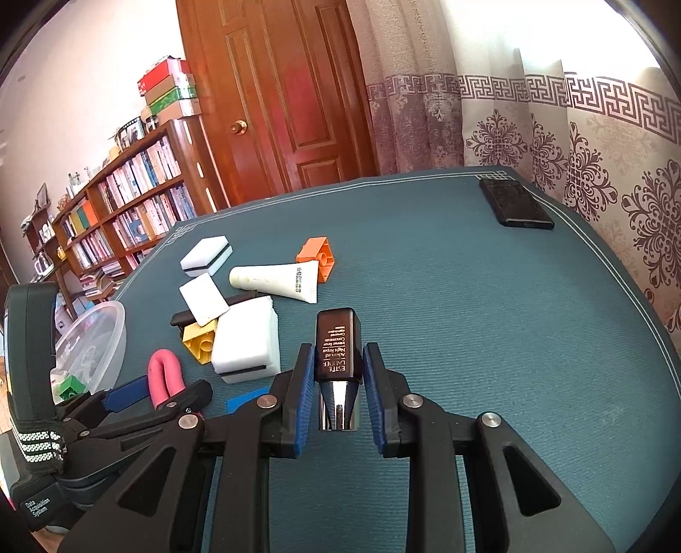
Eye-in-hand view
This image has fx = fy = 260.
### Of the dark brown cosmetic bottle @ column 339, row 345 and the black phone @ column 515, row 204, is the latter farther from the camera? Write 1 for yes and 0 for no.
1

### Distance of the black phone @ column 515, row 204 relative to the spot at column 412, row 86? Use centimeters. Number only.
35.8

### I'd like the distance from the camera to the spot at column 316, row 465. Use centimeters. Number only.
12.2

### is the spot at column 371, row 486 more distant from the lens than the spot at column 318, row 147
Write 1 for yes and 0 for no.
0

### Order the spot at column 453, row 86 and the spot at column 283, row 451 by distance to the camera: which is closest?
spot at column 283, row 451

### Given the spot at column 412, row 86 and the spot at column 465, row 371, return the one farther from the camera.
spot at column 412, row 86

